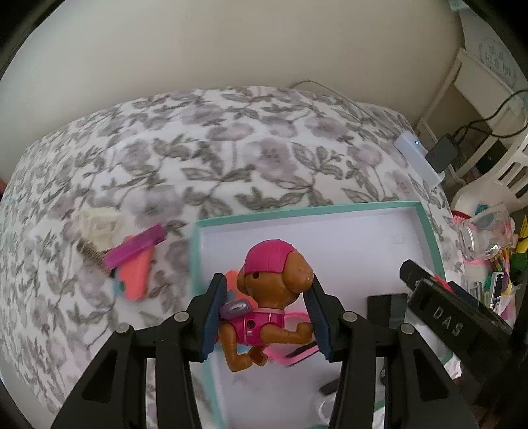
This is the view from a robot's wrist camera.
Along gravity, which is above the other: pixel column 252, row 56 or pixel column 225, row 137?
Pixel column 252, row 56

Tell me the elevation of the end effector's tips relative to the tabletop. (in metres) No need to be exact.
About 0.07 metres

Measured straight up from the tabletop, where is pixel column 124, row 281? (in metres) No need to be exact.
About 0.02 metres

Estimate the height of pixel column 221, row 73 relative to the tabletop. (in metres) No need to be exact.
About 0.02 metres

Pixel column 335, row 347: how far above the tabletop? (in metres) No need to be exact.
About 0.13 metres

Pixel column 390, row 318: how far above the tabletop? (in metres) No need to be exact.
About 0.04 metres

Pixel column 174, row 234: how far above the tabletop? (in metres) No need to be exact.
About 0.00 metres

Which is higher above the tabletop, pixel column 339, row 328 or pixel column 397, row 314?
Pixel column 339, row 328

